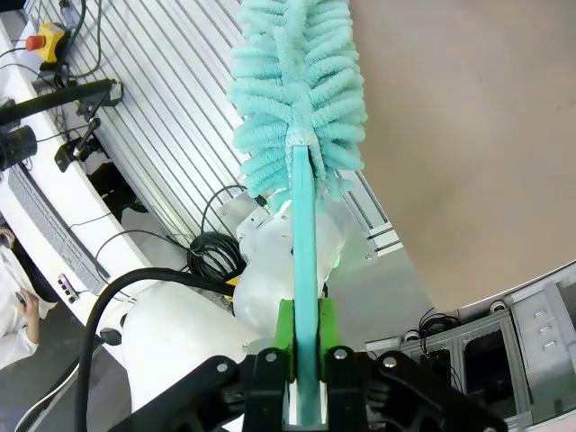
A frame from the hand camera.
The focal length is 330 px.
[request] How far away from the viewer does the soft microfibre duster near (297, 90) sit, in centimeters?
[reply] 14cm.
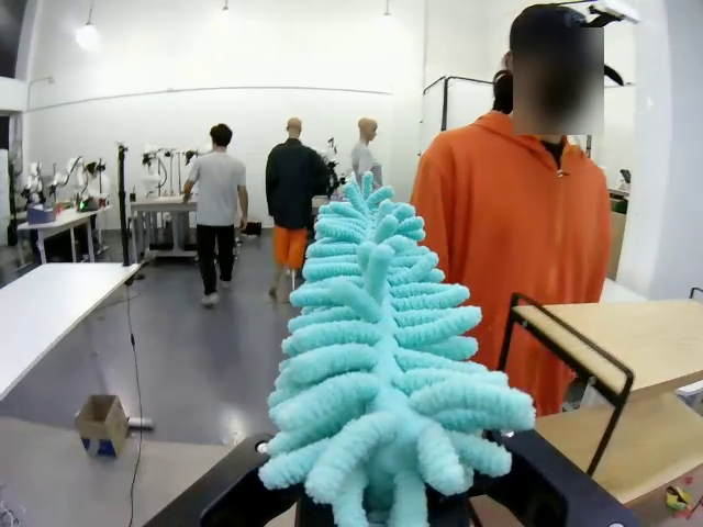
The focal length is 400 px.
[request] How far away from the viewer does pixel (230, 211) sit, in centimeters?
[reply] 336cm.
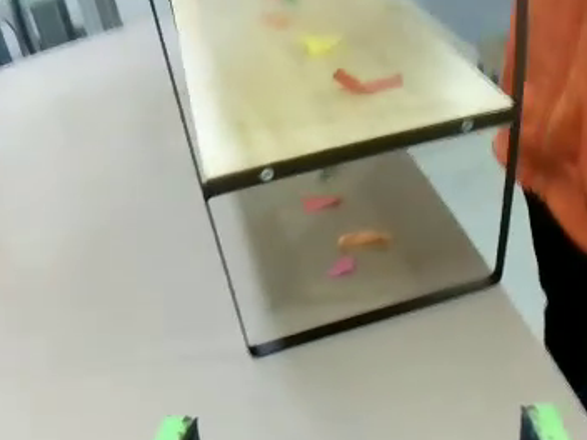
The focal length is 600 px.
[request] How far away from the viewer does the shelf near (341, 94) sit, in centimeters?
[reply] 40cm.
